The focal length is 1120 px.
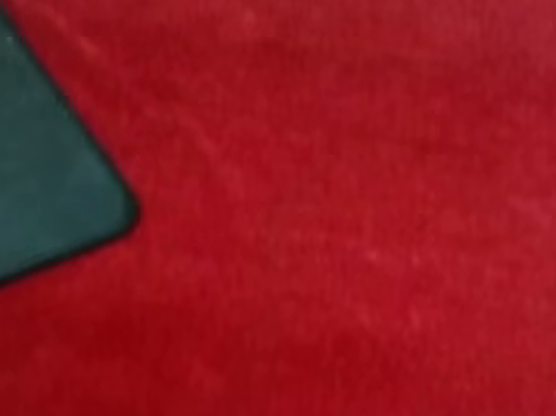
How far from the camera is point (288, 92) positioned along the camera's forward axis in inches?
20.56

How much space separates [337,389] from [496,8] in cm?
24.4

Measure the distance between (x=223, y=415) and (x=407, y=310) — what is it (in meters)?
0.087

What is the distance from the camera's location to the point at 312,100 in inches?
20.44

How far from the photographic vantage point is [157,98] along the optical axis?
1.690ft

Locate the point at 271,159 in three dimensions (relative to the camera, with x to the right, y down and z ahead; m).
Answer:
(-0.003, -0.021, 0.494)

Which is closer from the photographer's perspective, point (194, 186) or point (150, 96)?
point (194, 186)

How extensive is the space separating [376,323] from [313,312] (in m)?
0.025

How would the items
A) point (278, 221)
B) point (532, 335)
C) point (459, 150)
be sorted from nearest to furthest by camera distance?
point (532, 335) < point (278, 221) < point (459, 150)

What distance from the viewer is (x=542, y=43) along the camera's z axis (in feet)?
1.815

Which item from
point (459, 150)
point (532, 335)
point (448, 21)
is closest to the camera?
point (532, 335)

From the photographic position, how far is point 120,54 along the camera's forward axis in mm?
533

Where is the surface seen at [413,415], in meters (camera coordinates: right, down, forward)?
(0.050, 0.077, 0.412)

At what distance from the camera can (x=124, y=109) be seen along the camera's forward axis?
1.673ft

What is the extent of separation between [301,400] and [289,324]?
34 mm

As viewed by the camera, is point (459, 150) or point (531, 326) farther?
point (459, 150)

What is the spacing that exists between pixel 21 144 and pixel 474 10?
23.5 centimetres

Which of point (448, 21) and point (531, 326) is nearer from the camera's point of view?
point (531, 326)

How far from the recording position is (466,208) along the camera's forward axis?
0.480 m

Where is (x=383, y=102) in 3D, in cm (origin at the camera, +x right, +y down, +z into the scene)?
(4.9, -4.9, 52.2)

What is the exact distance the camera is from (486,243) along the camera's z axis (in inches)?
18.43

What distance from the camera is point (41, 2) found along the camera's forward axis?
55.4cm

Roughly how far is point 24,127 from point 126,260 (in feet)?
0.279
